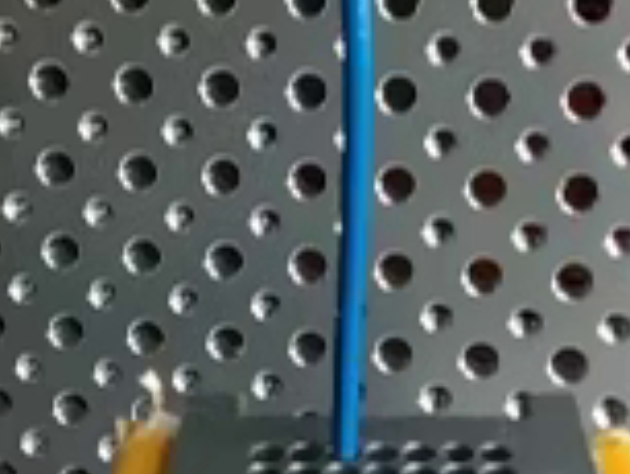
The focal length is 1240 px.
| proximity winner point (615, 14) vs point (117, 356) | Point (615, 14). |
| point (467, 307) distance to camera | 27.9 cm. |
| viewer distance to point (537, 10) | 26.0 cm. |
